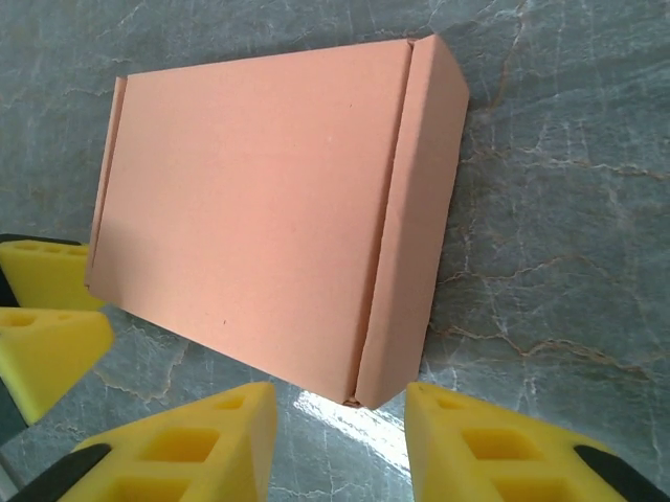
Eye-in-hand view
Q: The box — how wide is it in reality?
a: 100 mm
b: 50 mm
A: a
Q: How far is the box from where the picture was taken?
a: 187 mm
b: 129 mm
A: b
